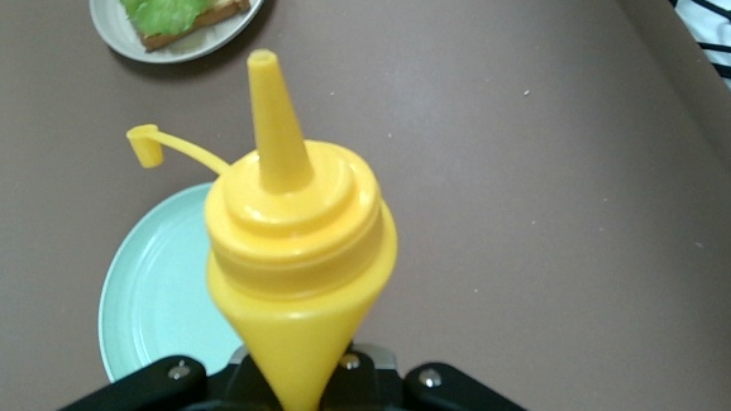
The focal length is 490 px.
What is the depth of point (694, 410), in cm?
33.7
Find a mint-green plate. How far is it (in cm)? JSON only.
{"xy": [159, 312], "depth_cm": 41.4}
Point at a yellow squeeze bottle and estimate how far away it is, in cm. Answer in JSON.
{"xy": [302, 237], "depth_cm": 9.3}
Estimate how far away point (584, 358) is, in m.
0.36
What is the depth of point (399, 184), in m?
0.42
